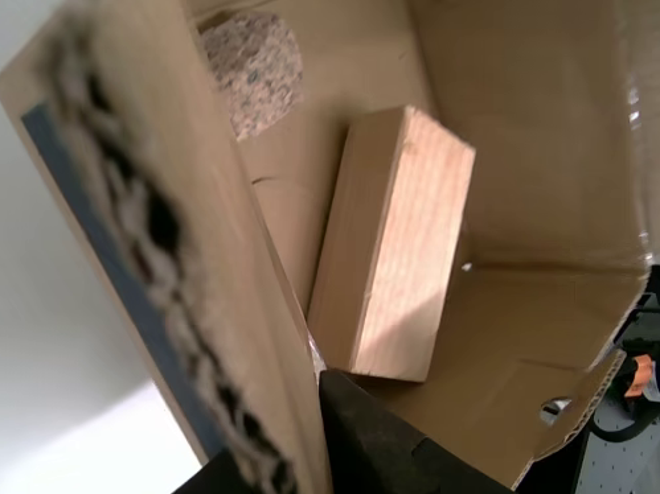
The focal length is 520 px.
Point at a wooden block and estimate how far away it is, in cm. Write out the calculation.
Location: (404, 175)
Edge pixels: (361, 372), (419, 111)
Span in the image = √((419 - 361)² + (372 - 111)²) = 267 px
Actual span ≈ 12.0 cm
Depth = focal length · actual span / span in the image = 520 · 12.0 / 267 = 23.4 cm
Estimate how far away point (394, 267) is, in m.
0.236
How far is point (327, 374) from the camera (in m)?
0.104
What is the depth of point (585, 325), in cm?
25.9
